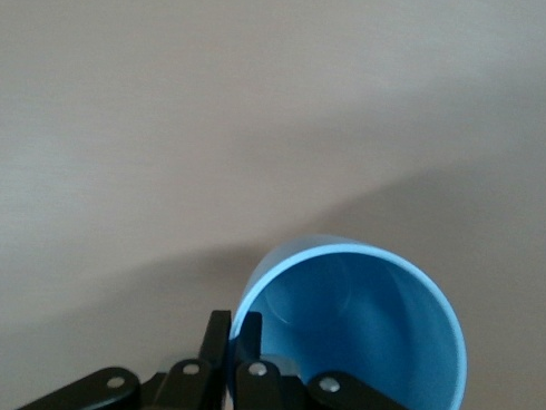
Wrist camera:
- In this picture, how far from the camera is the spot at x=154, y=51, in millimetres? Number only.
= 272
- In this picture, how far from the camera is the cup @ x=358, y=325, in millimetres? Number only.
= 219
- In this picture, how far from the camera is the spot at x=87, y=7, in millimetres? Number only.
= 264
- In this picture, how far from the camera is the spot at x=157, y=127, in millimetres? Number only.
= 279
